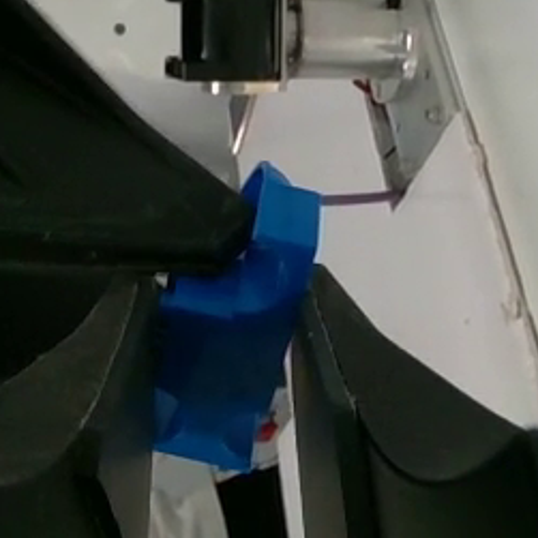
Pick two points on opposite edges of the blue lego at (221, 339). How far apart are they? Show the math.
Physical span: about 5.1 cm
Endpoints: (189, 456), (271, 166)
Span in the image = sqrt((271 - 189)^2 + (456 - 166)^2) = 301 px
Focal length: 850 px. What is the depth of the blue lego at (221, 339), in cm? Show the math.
Depth = focal length * physical span / span in the image = 850 * 5.1 / 301 = 14.4 cm
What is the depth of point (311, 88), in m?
0.803
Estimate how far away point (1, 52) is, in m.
0.159
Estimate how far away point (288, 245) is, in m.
0.136
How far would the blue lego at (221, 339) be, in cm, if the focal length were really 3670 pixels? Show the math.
Depth = focal length * physical span / span in the image = 3670 * 5.1 / 301 = 62.2 cm
